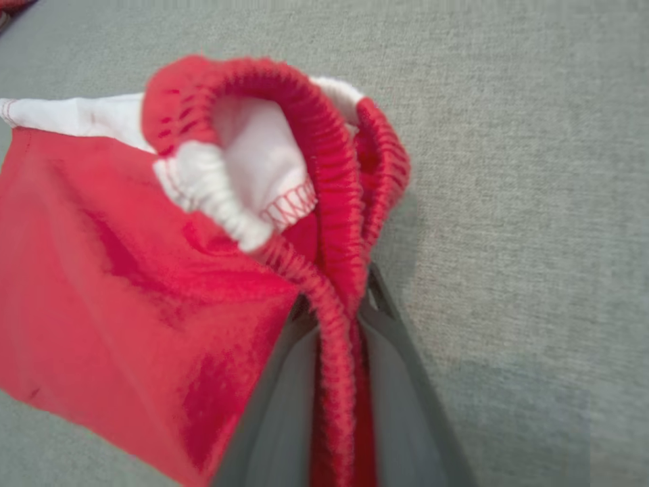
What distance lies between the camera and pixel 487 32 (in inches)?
5.43

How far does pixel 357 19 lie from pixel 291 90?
0.408ft

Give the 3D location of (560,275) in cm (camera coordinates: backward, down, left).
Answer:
(-10.2, 1.0, -7.4)

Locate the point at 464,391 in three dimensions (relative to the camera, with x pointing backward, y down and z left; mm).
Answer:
(-102, 46, -43)

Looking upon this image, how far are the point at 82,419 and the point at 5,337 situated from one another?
0.071m

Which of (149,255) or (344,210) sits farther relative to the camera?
(149,255)

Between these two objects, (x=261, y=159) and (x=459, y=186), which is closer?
(x=261, y=159)

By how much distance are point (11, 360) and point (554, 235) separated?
0.251 meters

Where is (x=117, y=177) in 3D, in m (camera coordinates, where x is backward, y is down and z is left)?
(-0.173, -0.034, 0.108)

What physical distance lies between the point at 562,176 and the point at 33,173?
0.269 metres

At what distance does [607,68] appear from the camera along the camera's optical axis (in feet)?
0.383

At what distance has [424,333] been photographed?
0.110 meters

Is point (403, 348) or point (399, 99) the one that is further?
point (399, 99)

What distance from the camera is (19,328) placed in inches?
6.57

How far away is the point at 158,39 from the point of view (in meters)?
0.222

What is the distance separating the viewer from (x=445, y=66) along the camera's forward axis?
0.139m

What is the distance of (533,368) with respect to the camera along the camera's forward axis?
0.321ft

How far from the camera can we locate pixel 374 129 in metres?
0.088

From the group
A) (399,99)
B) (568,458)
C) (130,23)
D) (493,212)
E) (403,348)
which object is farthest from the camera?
(130,23)

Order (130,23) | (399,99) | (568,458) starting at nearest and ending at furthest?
(568,458) < (399,99) < (130,23)

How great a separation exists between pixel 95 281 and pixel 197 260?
0.049 metres

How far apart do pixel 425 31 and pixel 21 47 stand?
1.324ft

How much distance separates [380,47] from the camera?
0.153m
